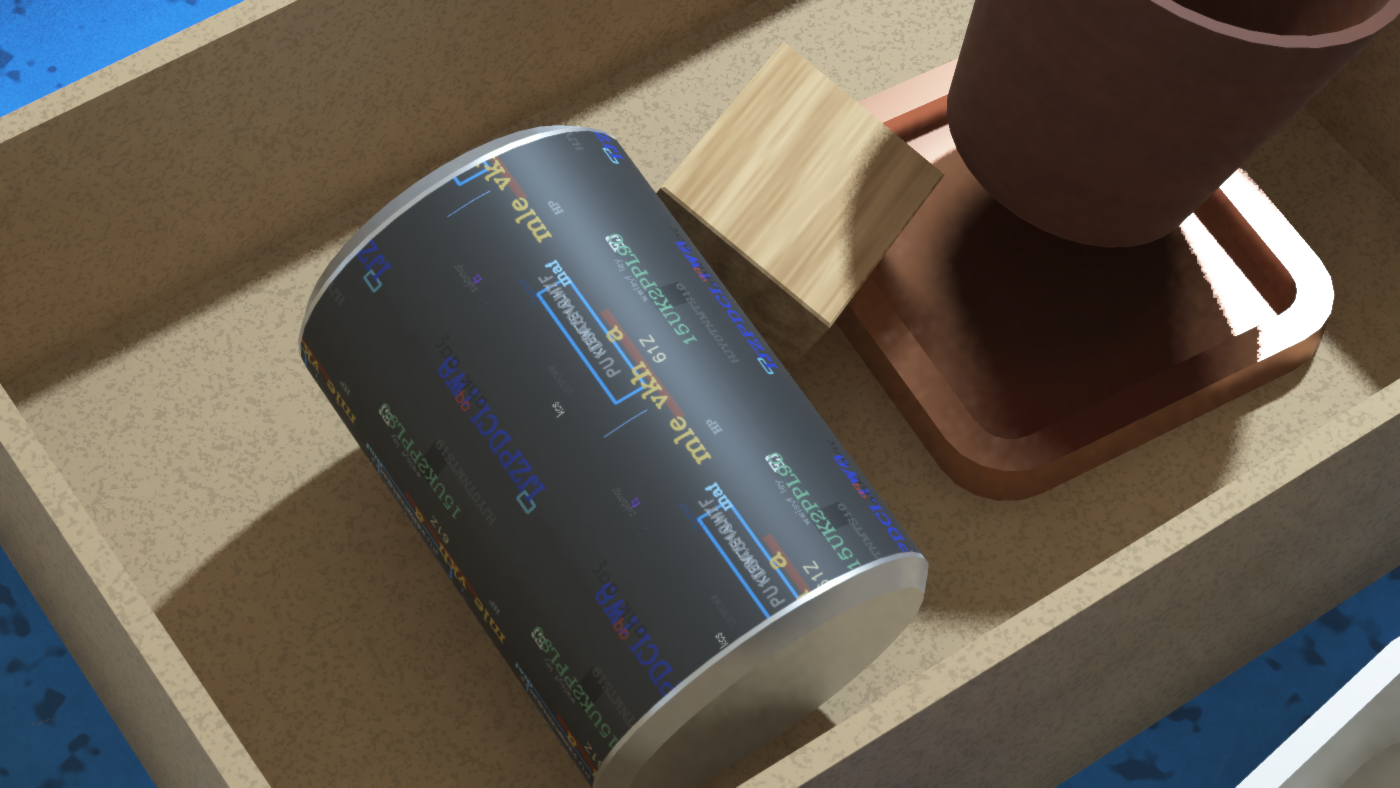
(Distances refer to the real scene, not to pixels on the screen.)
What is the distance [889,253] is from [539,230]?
12.6cm

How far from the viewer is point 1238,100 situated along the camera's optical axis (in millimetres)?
570

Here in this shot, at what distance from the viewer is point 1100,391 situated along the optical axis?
624 mm

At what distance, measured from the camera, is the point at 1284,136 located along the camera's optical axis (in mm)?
667

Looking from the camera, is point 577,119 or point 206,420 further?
point 577,119

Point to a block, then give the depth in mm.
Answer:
[796, 200], 599 mm

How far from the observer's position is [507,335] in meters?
0.531

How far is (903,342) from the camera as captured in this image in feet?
2.032

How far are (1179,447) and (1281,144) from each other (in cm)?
8.6

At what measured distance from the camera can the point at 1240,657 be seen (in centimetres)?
59.0

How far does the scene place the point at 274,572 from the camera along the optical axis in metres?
0.599

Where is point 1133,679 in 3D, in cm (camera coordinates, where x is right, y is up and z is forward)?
(8.1, -5.4, 56.0)

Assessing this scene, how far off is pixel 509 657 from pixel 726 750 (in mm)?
46

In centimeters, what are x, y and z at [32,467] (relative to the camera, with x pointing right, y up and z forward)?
(-11.8, -1.3, 52.6)

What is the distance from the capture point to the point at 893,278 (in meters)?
0.639

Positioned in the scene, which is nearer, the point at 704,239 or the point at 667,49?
the point at 704,239

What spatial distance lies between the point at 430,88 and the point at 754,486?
154 millimetres
